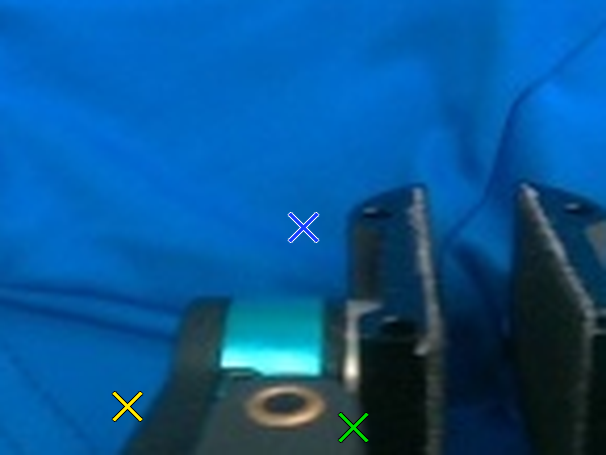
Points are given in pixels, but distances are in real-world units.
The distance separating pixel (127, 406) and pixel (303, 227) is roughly 3.6 cm.
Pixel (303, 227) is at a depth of 13.7 cm.
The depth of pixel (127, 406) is 13.0 cm.
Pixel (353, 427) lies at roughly 6.8 cm from the camera.
